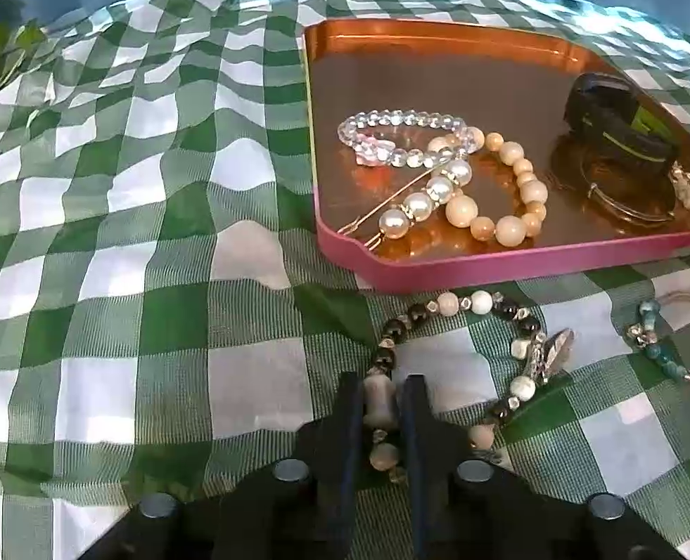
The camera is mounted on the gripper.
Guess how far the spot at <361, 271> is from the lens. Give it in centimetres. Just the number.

15.3

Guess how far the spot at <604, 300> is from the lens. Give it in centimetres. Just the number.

14.7

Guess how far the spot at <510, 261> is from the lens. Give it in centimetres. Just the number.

14.7

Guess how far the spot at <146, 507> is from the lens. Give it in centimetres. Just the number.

6.7

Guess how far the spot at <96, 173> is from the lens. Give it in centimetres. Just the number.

19.6

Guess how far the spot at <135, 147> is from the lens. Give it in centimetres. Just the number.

20.6

